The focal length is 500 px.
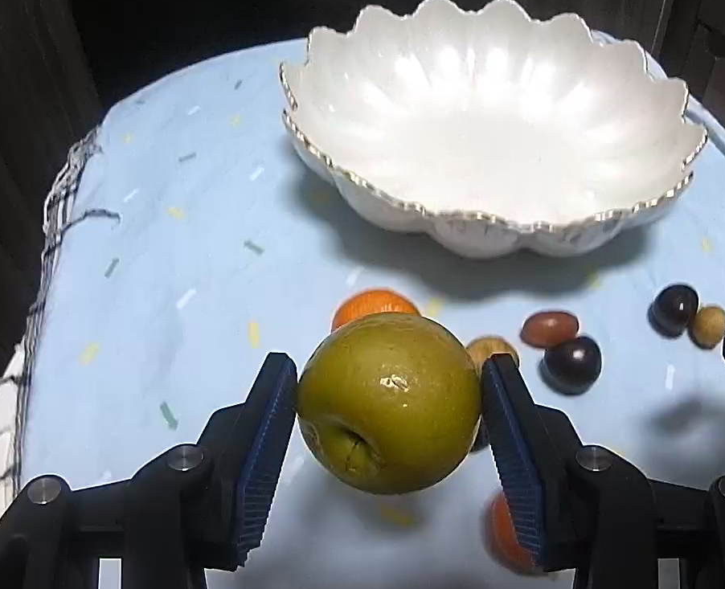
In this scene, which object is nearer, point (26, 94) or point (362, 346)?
point (362, 346)

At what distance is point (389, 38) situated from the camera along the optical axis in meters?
0.369

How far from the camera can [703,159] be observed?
324mm

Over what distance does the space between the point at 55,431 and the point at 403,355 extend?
20.8 cm

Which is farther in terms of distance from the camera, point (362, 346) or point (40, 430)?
point (40, 430)

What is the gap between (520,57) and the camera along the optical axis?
0.373 metres

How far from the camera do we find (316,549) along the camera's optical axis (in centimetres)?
18.8

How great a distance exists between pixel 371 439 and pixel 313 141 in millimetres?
231

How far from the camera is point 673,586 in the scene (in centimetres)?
15.9

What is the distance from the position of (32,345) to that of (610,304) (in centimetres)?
34.1

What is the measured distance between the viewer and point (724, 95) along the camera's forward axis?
0.593 meters

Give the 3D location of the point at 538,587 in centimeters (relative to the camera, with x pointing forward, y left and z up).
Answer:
(16.9, -7.0, -12.4)

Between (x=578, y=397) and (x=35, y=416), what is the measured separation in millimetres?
281

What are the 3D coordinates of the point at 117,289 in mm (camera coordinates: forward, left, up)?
(275, 149, 0)

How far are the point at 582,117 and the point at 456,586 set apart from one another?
0.341 m

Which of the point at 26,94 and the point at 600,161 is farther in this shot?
the point at 26,94

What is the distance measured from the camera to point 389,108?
36.5 centimetres

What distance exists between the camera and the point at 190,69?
0.446 metres

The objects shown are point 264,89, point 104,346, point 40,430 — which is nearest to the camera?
point 40,430

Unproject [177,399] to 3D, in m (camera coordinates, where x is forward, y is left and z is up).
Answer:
(0.232, 0.093, -0.054)

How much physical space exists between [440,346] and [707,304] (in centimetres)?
22.9

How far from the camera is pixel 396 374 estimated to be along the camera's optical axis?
10.8cm

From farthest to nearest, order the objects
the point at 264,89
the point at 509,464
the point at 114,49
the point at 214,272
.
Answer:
the point at 114,49 > the point at 264,89 > the point at 214,272 > the point at 509,464
